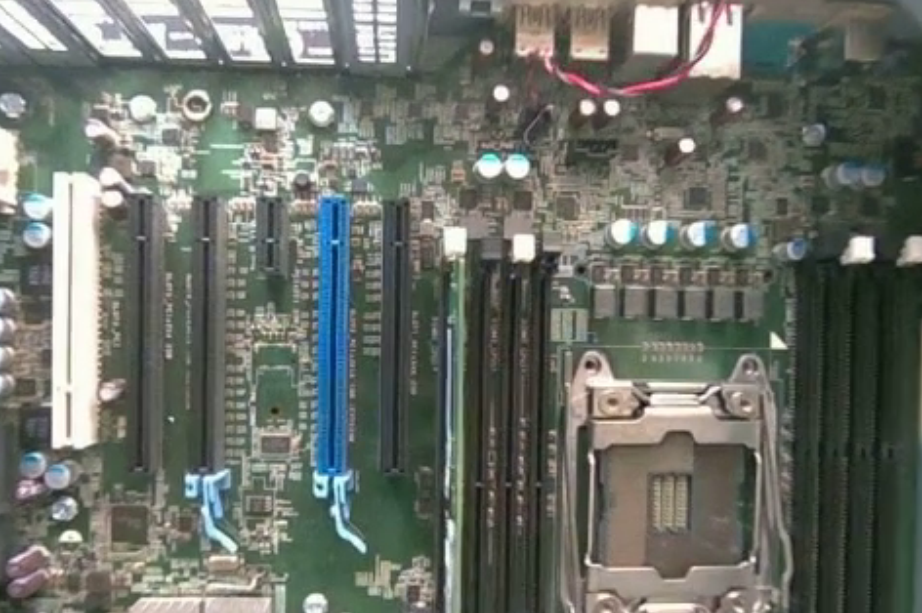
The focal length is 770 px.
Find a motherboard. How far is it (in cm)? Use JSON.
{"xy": [475, 342], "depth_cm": 26.3}
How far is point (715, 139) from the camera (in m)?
0.27
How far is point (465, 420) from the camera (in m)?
0.26
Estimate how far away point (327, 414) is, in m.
0.25
